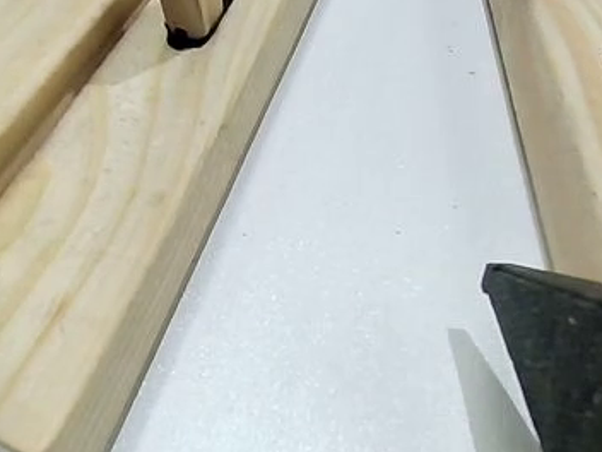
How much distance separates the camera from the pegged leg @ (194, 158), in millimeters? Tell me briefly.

It's 113 mm away.

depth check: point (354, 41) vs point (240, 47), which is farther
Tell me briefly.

Point (354, 41), by depth.

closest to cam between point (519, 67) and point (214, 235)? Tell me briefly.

Point (214, 235).

